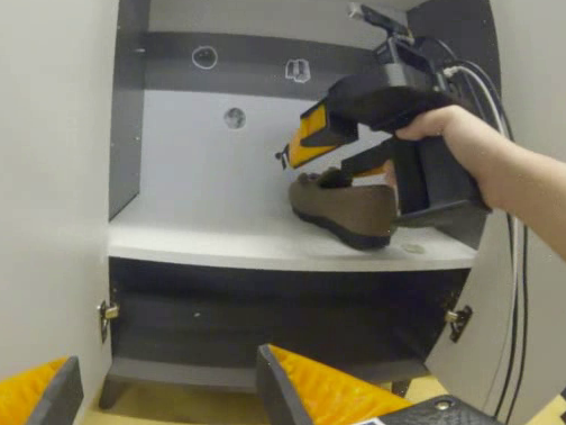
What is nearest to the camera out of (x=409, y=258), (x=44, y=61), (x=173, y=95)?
(x=44, y=61)

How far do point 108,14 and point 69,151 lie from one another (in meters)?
0.171

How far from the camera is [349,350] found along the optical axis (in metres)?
0.543

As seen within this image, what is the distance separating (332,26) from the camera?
0.566 m

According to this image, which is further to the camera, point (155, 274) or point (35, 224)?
point (155, 274)

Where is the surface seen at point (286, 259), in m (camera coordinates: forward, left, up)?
(0.383, -0.006, -0.056)

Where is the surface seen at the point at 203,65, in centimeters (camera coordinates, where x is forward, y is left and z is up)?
(53.9, 11.9, 27.6)

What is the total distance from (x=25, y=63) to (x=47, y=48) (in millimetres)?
33

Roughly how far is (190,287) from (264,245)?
0.281 m

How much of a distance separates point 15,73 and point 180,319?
0.506 metres

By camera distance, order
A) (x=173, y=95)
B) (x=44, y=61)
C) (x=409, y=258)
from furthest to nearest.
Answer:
(x=173, y=95)
(x=409, y=258)
(x=44, y=61)

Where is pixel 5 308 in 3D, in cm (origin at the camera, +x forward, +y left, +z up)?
(15.9, 15.7, -7.2)

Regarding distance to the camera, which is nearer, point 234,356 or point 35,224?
point 35,224

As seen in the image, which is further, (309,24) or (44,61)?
(309,24)

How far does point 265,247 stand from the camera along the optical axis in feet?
1.349

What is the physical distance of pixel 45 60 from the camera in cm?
17.2

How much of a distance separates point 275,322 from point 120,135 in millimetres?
424

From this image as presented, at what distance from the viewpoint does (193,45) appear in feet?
1.725

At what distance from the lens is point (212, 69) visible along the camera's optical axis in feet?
1.785

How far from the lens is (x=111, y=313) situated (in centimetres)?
38.7

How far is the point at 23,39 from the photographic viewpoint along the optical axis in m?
0.140

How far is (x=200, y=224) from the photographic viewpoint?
0.473 meters

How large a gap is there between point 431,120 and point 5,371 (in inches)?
14.97
